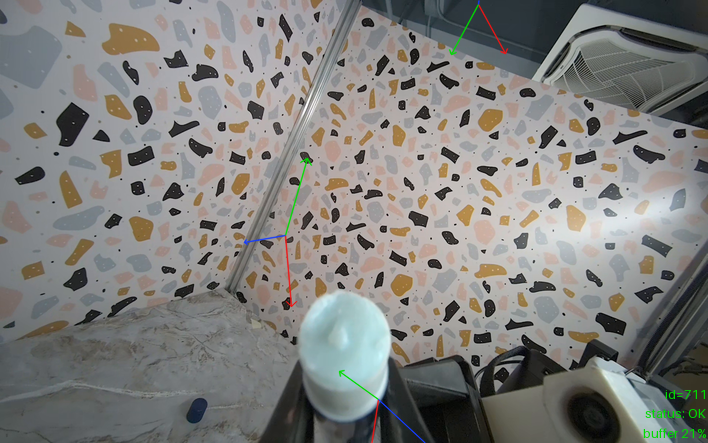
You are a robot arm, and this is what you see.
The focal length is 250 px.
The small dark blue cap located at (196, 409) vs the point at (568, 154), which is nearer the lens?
small dark blue cap located at (196, 409)
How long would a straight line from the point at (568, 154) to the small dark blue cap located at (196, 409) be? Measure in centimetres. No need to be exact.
96
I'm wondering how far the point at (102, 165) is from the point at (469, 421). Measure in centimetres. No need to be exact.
59
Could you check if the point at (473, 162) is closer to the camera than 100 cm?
yes
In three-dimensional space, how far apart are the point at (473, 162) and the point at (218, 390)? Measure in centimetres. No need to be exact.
79
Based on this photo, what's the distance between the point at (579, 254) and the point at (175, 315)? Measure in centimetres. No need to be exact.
100
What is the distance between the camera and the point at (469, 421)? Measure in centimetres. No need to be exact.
14
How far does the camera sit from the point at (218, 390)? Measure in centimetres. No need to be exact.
49
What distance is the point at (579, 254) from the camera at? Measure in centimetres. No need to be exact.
61
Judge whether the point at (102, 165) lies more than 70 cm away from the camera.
no
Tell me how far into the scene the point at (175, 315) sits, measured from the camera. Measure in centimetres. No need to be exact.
61
